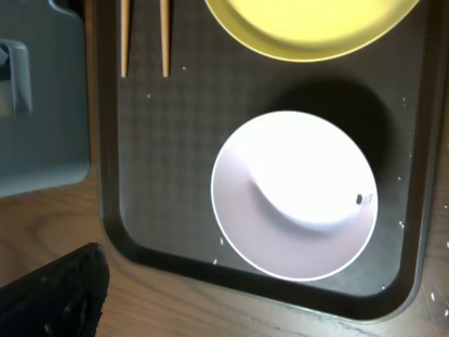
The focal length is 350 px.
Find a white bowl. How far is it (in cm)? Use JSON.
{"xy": [294, 192], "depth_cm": 28.6}
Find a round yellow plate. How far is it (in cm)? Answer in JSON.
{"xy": [306, 7], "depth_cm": 26.6}
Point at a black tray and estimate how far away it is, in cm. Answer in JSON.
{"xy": [169, 118], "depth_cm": 32.4}
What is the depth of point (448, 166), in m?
0.25
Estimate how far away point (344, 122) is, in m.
0.27
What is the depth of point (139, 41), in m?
0.32
